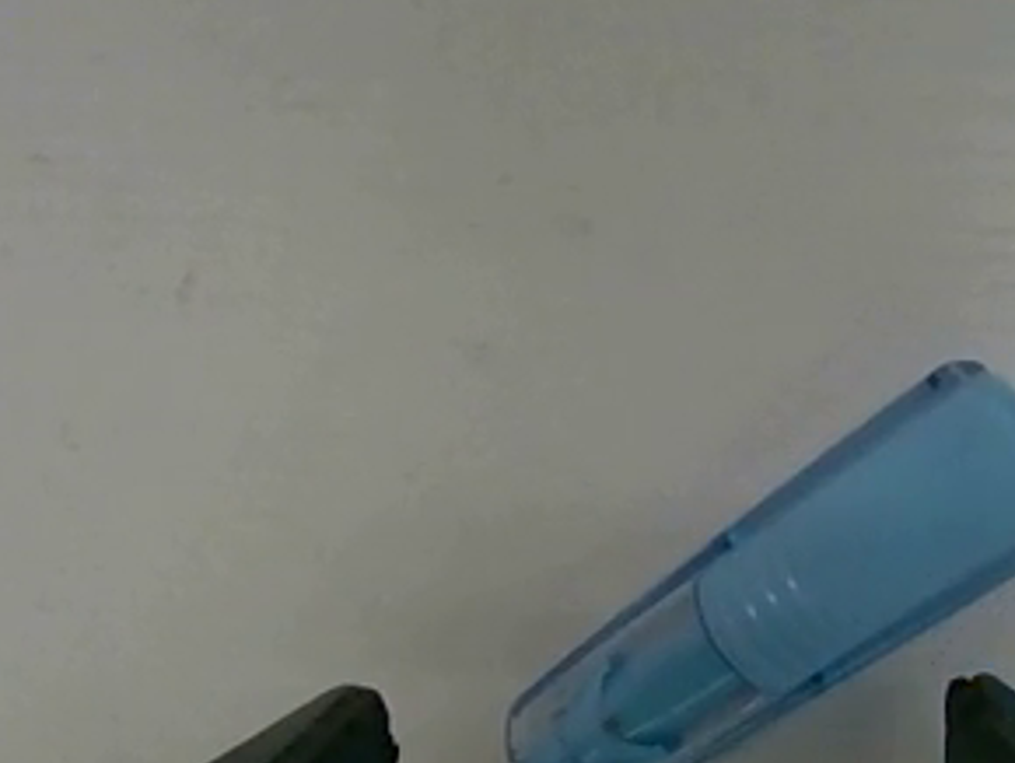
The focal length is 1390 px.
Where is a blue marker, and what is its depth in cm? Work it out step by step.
Position in the image: (943, 495)
Opposite edges: (727, 531), (838, 679)
Apparent size = √((838 − 727)² + (679 − 531)²) = 185 px
Real size ≈ 2.4 cm
Depth = focal length × real size ÷ apparent size = 1390 × 2.4 ÷ 185 = 18.0 cm
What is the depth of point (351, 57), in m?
0.203
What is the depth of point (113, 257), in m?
0.215
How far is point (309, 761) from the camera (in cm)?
11.9
